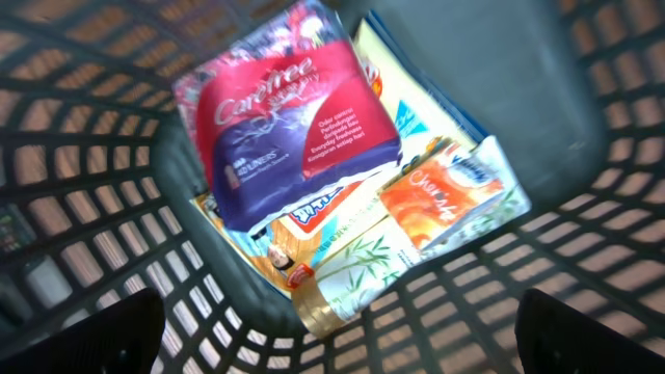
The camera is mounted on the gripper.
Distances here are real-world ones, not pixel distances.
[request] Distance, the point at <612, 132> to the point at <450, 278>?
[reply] 6.9 in
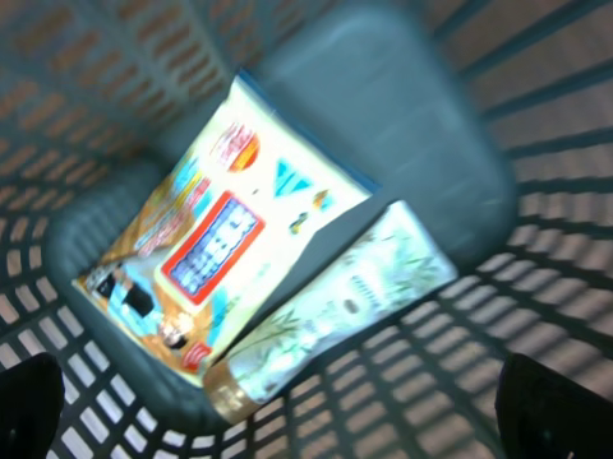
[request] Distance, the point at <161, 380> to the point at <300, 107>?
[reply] 10.3 in
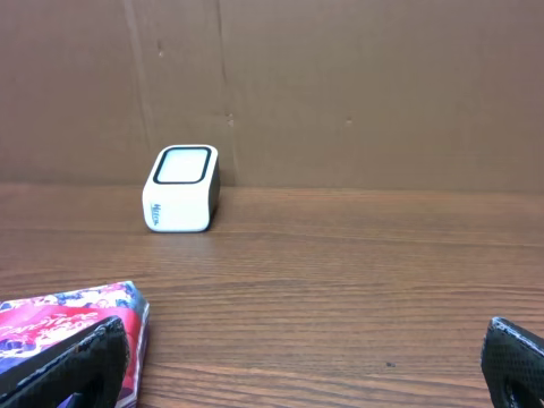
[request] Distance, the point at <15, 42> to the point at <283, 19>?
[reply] 17.1 in
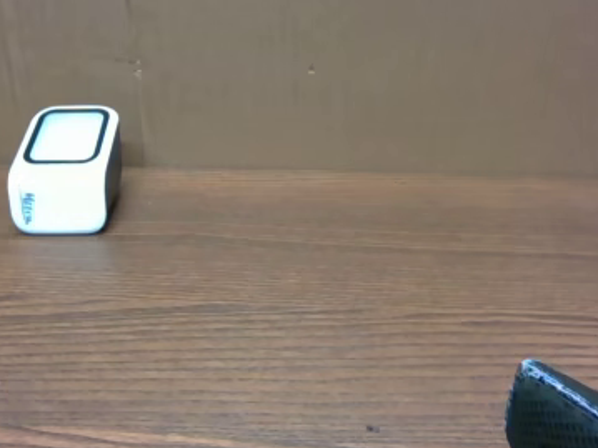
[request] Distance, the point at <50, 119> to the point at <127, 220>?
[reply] 5.1 in
